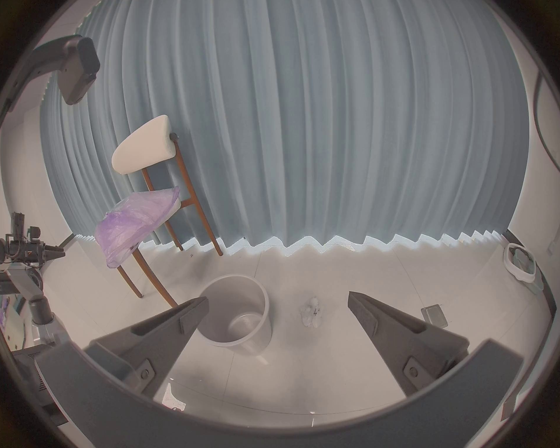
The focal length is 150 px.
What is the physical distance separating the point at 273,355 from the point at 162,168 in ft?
3.395

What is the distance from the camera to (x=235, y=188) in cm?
71.8

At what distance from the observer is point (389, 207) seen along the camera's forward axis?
69.8 centimetres

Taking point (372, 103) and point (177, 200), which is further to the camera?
point (177, 200)

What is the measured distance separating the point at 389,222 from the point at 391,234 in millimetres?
83

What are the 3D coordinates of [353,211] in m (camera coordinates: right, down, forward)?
(0.379, -0.062, 0.734)

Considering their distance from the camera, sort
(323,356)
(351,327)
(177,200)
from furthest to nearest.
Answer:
(177,200) → (351,327) → (323,356)

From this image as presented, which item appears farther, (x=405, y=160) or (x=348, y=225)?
(x=348, y=225)

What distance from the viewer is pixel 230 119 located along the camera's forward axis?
21.43 inches

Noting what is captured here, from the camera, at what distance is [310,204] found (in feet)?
2.435

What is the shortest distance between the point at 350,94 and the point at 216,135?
24.16 inches

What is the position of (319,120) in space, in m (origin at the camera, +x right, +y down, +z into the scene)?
(0.161, -0.422, 0.537)

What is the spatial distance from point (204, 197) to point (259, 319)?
63.9 cm

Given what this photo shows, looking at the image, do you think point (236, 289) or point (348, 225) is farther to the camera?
point (348, 225)

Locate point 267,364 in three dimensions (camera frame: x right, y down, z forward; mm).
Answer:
(-39, 458, 387)

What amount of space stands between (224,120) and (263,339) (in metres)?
0.814

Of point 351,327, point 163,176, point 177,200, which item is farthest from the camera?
point 163,176

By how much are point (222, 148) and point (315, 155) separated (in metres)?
0.412

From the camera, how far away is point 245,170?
69.3 cm

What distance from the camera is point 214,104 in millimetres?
545

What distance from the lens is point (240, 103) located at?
523 millimetres

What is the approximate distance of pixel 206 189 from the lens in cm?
72.8

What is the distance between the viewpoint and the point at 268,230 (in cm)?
89.5
